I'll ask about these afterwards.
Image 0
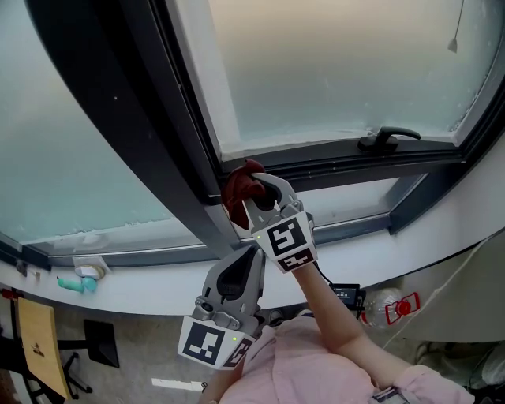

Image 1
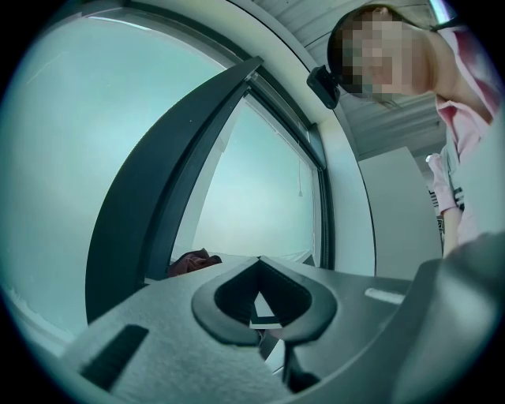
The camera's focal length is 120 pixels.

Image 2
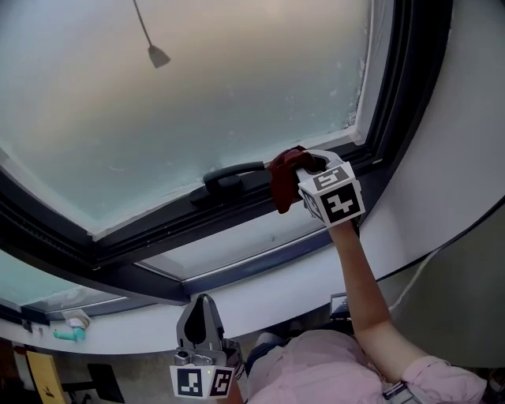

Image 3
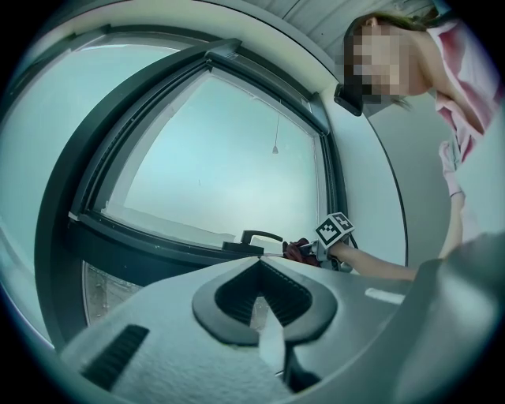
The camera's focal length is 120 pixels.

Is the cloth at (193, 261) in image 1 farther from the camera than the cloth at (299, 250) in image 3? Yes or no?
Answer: no
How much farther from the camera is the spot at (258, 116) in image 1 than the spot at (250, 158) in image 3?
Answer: 15.7 cm
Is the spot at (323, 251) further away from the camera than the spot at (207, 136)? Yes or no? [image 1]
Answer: yes
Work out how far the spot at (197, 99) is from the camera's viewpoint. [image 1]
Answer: 21.8 cm
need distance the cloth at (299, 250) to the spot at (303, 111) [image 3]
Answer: 71.4 cm
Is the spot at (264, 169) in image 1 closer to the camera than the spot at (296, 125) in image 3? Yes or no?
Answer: yes
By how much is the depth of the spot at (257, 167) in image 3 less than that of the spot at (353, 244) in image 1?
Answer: 17.1 cm
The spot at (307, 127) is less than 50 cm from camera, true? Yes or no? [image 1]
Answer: no
